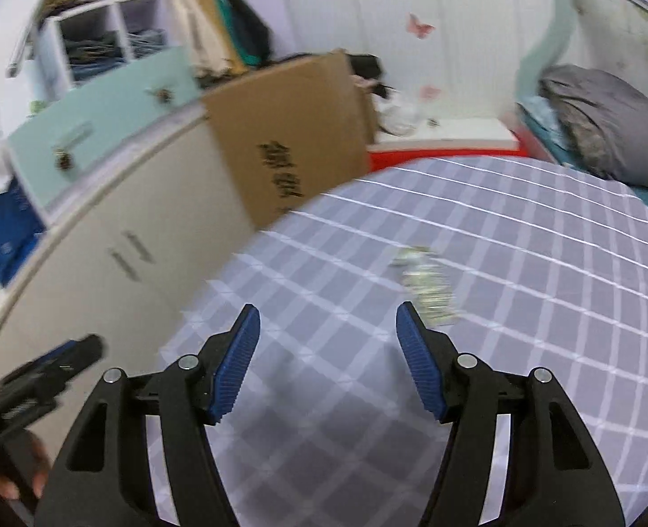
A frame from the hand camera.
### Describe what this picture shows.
A black gripper with blue pads points at a small, blurry, shiny item on a grey checked cloth, with a cardboard box and cabinets behind it in a cluttered room.

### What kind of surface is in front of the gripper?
A grey and white checked cloth

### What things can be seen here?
Gripper jaws, checked cloth, small shiny item, cardboard box, white cabinet, pale green drawers, grey pillow

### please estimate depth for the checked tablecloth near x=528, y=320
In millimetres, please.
Close to 142 millimetres.

